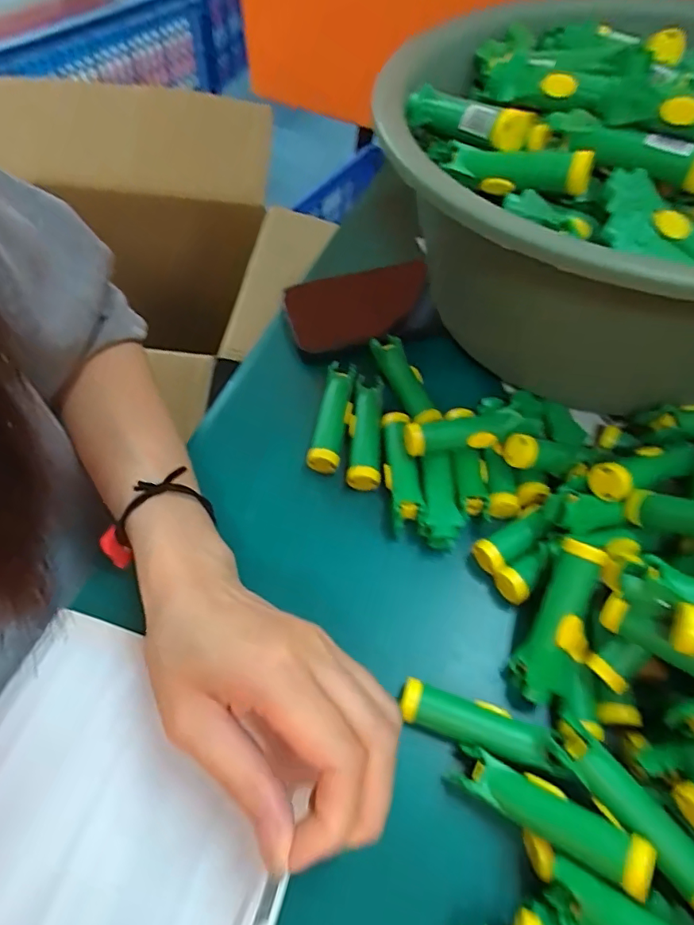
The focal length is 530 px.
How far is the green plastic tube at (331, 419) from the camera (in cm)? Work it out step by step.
Endpoints: (352, 366), (325, 475)
Actual size ≈ 7.5 cm
Size in pixels = √((352 - 325)² + (475 - 366)²) = 112 px
Distance from the camera = focal length × actual size / size in pixels = 530 × 7.5 / 112 = 35.5 cm
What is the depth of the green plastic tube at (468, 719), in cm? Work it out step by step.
Endpoints: (399, 697), (550, 751)
Actual size ≈ 7.8 cm
Size in pixels = √((550 - 399)² + (751 - 697)²) = 160 px
Distance from the camera = focal length × actual size / size in pixels = 530 × 7.8 / 160 = 25.8 cm
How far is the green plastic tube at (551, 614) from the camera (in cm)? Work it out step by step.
Endpoints: (594, 546), (525, 699)
Actual size ≈ 8.4 cm
Size in pixels = √((594 - 525)² + (699 - 546)²) = 168 px
Distance from the camera = focal length × actual size / size in pixels = 530 × 8.4 / 168 = 26.5 cm
